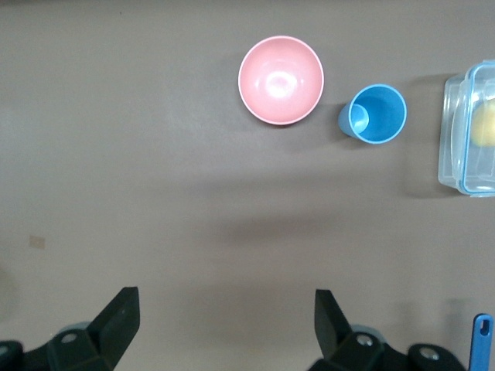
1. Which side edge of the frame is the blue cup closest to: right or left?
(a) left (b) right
b
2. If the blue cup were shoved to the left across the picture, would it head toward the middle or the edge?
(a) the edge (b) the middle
b
